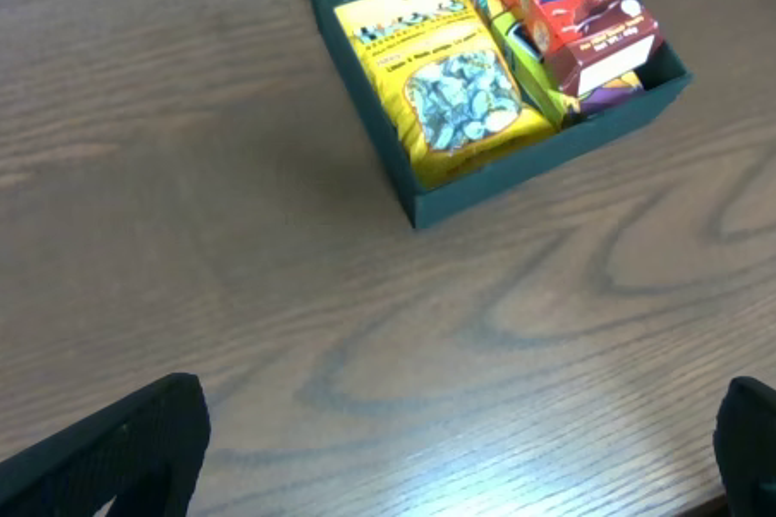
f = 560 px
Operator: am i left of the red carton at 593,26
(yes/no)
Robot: yes
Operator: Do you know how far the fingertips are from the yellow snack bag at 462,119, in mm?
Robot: Roughly 310mm.
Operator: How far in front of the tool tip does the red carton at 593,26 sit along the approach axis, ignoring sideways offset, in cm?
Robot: I'd say 29.2cm.
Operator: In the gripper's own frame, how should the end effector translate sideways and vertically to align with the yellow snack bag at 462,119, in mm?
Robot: It's 3mm right and 43mm down in the gripper's frame.
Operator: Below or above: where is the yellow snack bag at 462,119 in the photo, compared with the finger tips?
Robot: In the photo, the yellow snack bag at 462,119 is above the finger tips.
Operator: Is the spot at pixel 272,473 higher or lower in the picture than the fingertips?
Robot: The spot at pixel 272,473 is lower in the picture.
